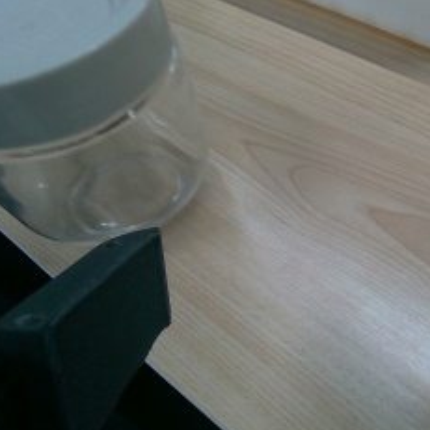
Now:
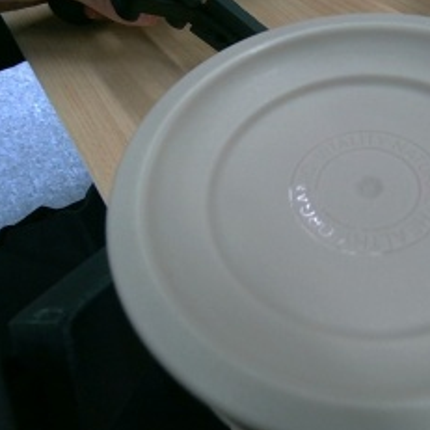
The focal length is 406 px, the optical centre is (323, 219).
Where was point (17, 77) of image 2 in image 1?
out of view
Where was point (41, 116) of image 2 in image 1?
out of view
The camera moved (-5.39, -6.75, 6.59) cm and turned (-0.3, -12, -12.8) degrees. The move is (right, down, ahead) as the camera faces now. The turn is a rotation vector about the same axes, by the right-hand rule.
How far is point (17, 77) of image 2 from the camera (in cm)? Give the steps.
In image 1: out of view, so can't triangulate
Estimated depth ≈ 118.4 cm
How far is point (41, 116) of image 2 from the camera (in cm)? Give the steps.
In image 1: out of view, so can't triangulate
Estimated depth ≈ 108.6 cm
